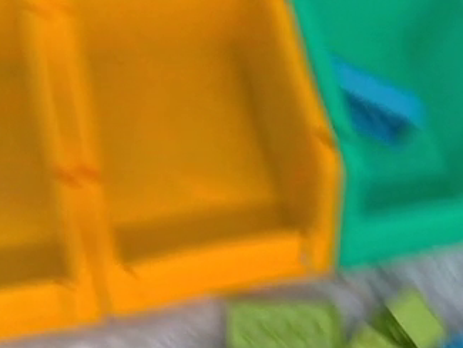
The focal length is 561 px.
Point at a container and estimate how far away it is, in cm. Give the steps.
Pixel: (201, 274)
Edge pixels: (78, 135), (314, 94)
Size in the image = √((314 − 78)² + (135 − 94)²) = 240 px
True size ≈ 11.5 cm
Depth = focal length × true size ÷ size in the image = 561 × 11.5 ÷ 240 = 26.9 cm
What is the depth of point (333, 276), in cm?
33.9
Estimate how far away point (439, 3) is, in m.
0.349
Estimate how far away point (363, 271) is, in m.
0.344
